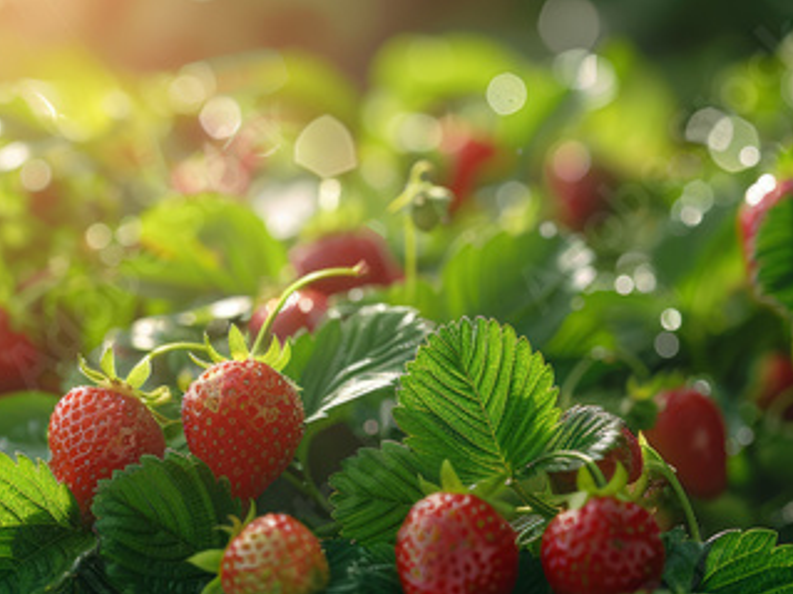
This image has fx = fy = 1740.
I'd like to know the width of the red berry at (244,423).
1. 27 mm
2. 16 mm
1

I'm about to grab the strawberry at (100,431). How wide is it?
1. 7 mm
2. 52 mm
3. 14 mm
4. 26 mm
4

How far away from the viewer does the red berry at (244,423) sit?
1. 3233 mm
2. 384 mm
3. 781 mm
4. 1589 mm
2

